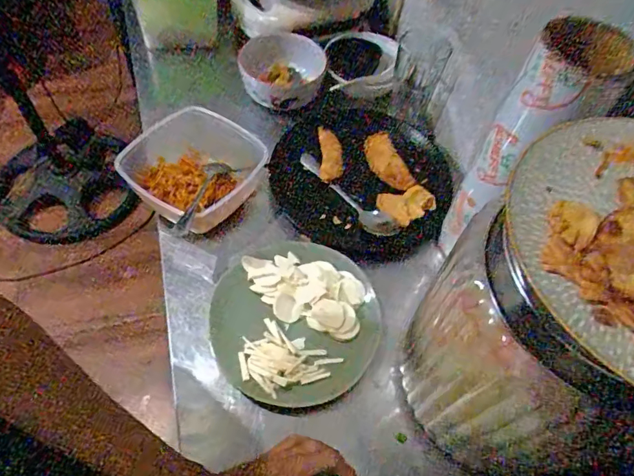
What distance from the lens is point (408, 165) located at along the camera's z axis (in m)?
0.703

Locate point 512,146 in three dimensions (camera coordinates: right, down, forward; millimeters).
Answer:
(198, -92, 460)

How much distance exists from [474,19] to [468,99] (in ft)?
0.397

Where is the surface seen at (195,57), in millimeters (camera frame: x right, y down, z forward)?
(-228, -337, 852)

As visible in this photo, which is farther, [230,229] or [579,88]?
[230,229]

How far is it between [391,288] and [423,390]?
0.179 meters

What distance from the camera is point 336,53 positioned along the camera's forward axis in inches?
33.48

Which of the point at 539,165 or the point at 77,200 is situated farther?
the point at 77,200

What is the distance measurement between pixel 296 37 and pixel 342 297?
18.85 inches

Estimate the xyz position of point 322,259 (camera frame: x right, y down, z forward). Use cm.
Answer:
(0.7, 2.9, 60.3)

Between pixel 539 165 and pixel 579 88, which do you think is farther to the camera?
pixel 579 88

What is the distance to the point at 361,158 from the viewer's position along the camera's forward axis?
70.9 cm

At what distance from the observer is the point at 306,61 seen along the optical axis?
79.8 centimetres

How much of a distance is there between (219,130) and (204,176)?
7.2cm

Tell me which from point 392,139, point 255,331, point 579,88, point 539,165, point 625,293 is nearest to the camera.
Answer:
point 625,293

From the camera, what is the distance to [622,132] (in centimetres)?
33.1

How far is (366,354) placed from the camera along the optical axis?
1.765 feet

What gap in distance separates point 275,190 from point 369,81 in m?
0.250

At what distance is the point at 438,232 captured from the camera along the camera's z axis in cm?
62.6

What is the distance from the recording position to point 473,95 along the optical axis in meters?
0.685

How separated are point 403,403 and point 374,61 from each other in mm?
609

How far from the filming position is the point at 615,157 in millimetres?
325

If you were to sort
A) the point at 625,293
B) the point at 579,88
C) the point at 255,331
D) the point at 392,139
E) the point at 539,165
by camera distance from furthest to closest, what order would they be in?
1. the point at 392,139
2. the point at 255,331
3. the point at 579,88
4. the point at 539,165
5. the point at 625,293
